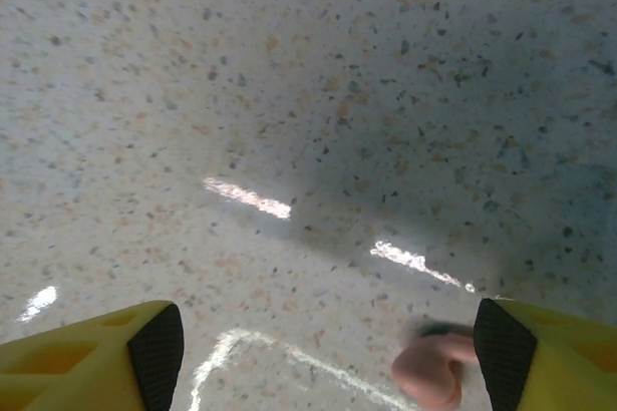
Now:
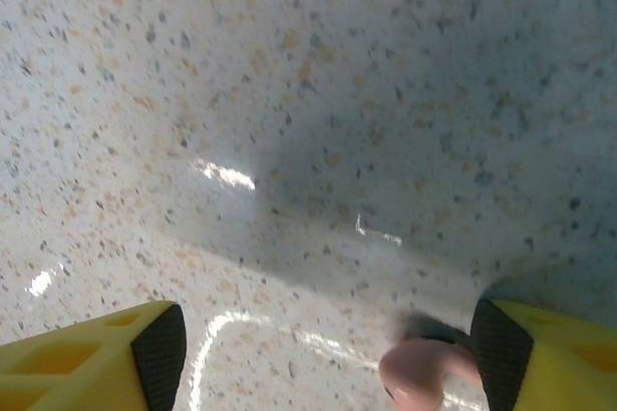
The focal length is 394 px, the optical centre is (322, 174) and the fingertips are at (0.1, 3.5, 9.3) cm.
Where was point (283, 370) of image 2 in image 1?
[305, 373]
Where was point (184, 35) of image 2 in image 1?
[241, 76]
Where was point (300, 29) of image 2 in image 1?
[341, 77]
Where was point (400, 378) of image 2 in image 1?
[410, 373]
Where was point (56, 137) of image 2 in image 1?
[118, 155]
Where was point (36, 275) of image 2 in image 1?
[83, 277]
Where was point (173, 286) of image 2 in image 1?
[210, 292]
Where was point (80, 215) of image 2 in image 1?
[132, 224]
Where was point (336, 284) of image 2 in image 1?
[359, 294]
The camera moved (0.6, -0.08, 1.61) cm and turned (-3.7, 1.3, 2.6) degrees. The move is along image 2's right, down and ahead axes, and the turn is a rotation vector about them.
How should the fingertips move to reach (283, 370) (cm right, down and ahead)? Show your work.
Same point in image 1: (305, 373)
Lens distortion: small
With the camera's turn undone = (305, 373) rotated by (3.7, -1.3, -2.6) degrees = (305, 343)
Shift in y = 343 - 370 = -27 px
Pixels from centre = 343 - 174 = 169 px
Depth = (focal length · move down - pixels from centre · move ahead) / shift = (394 · (-0.08) - 169 · 1.61) / (-27) = (-31.52 - 272.09) / (-27) = -303.61 / (-27) = 11.2 cm
Right of the camera = (x - centre x) · depth / focal length = (283 - 322) · 11.2 / 394 = -1.1 cm
Down from the camera = (y - centre y) · depth / focal length = (370 - 174) · 11.2 / 394 = 5.6 cm
From the fingertips = (right, down, depth) - fingertips = (-1.1, 5.6, 11.2) - (0.1, 3.5, 9.3) = (-1.2, 2.1, 1.9) cm
Between the fingers? no
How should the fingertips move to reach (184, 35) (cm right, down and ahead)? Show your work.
Same point in image 1: (241, 76)
Lens distortion: small
With the camera's turn undone = (241, 76) rotated by (3.7, -1.3, -2.6) degrees = (225, 52)
Shift in x = 225 - 184 = 41 px
Pixels from centre = 225 - 322 = -97 px
Depth = (focal length · move right - pixels from centre · move ahead) / shift = (394 · 0.6 - (-97) · 1.61) / 41 = (236.4 - (-156.17)) / 41 = 392.57 / 41 = 9.6 cm
Right of the camera = (x - centre x) · depth / focal length = (184 - 322) · 9.6 / 394 = -3.4 cm
Down from the camera = (y - centre y) · depth / focal length = (35 - 174) · 9.6 / 394 = -3.4 cm
From the fingertips = (right, down, depth) - fingertips = (-3.4, -3.4, 9.6) - (0.1, 3.5, 9.3) = (-3.5, -6.9, 0.3) cm
Between the fingers? no
